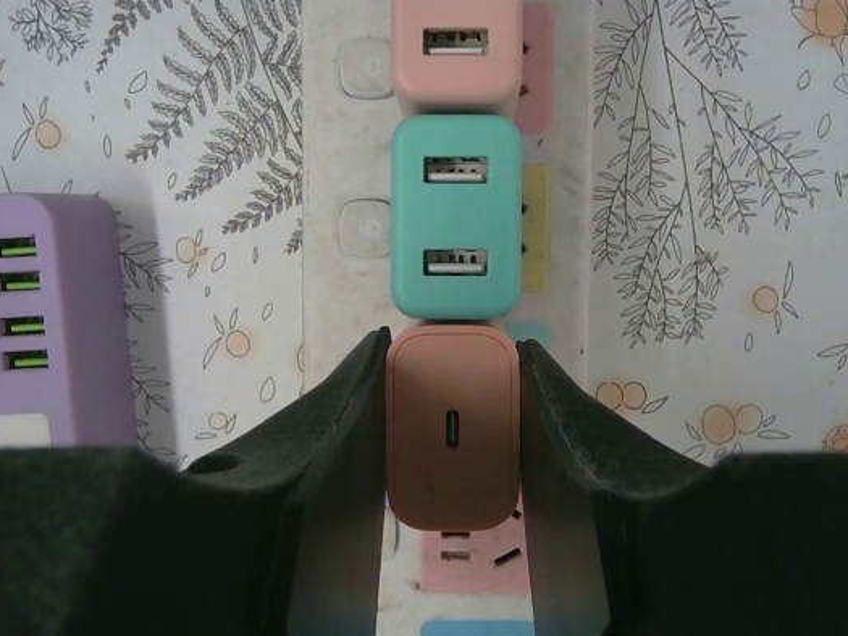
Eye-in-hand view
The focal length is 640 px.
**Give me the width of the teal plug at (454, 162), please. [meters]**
Close to 0.025 m.

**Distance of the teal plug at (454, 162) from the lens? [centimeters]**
About 12.5 cm from the camera.

